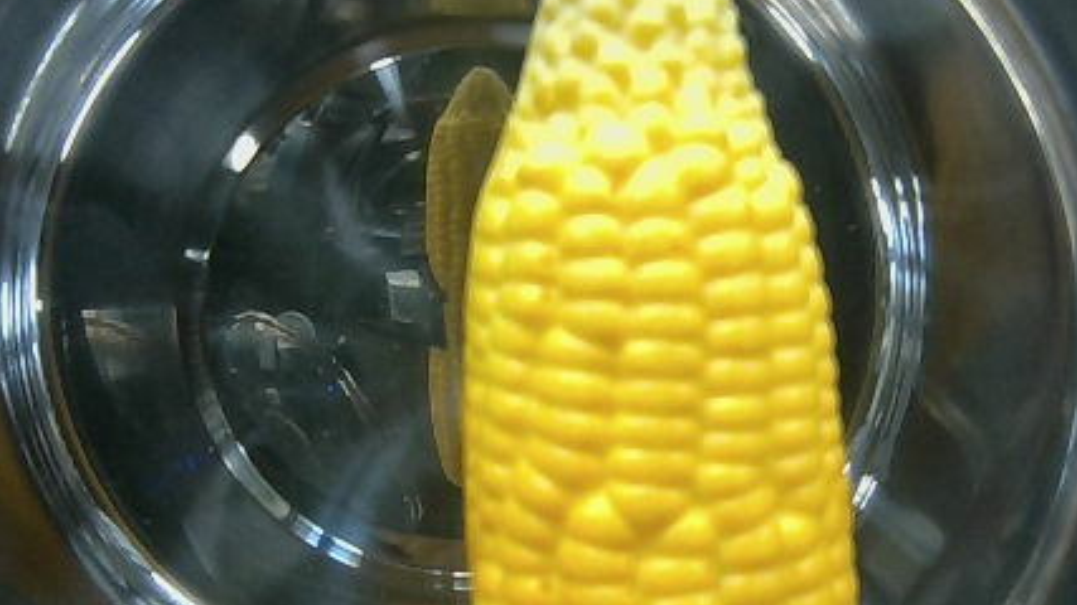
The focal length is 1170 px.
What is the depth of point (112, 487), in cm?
26.8
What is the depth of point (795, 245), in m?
0.117
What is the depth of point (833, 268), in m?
0.274
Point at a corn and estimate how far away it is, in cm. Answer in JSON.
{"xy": [659, 518], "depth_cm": 11.6}
